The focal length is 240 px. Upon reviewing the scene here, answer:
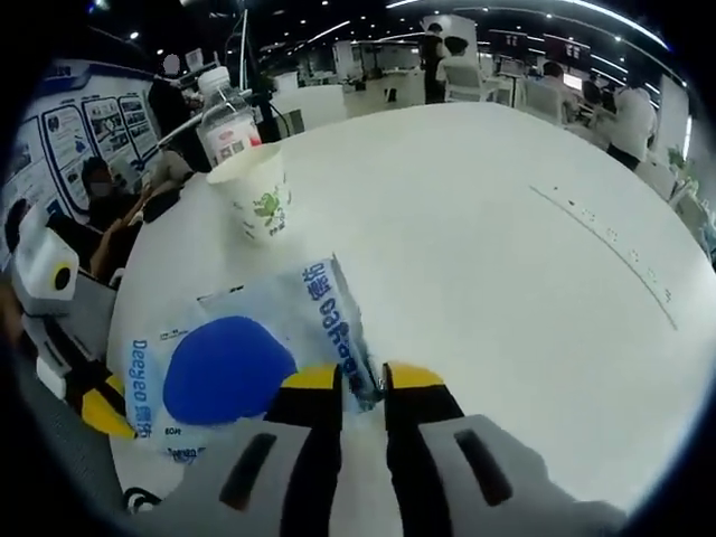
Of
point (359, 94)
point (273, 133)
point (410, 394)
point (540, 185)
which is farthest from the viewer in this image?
point (359, 94)

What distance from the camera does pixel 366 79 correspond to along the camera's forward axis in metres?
3.94

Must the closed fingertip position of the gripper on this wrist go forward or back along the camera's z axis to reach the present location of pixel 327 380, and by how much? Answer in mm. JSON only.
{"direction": "back", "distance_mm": 39}

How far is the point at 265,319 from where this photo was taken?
0.486 feet

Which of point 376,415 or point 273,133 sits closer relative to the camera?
point 376,415

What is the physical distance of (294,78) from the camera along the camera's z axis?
2016 millimetres

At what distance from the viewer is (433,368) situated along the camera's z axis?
0.12m

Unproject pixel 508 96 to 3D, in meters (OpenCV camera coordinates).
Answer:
(1.978, -2.261, 2.125)

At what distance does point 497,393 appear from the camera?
106 mm

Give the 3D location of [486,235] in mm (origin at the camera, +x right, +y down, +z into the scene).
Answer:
(111, -25, 190)

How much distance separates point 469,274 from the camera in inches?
6.53

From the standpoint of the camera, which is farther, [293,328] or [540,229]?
[540,229]

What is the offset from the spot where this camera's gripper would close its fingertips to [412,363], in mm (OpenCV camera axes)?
(18, 3, 1)

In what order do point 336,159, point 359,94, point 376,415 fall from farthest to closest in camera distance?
point 359,94, point 336,159, point 376,415

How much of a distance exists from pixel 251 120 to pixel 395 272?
20.8 cm

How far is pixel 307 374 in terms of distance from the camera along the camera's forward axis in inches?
3.69

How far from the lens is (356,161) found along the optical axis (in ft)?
1.05

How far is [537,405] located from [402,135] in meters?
0.43

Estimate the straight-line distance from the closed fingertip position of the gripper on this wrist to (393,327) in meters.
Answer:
0.03

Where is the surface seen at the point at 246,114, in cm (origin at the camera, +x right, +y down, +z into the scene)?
(-11.8, -15.2, 18.4)

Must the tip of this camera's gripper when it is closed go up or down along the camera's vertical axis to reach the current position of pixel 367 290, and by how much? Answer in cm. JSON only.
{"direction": "up", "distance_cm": 3.6}

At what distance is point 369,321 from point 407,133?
0.38 metres

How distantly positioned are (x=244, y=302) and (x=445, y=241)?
0.17 m

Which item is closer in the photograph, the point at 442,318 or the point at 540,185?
the point at 442,318

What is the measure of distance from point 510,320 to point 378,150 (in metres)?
0.31

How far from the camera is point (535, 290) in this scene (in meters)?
0.15

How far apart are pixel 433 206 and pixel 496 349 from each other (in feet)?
0.50
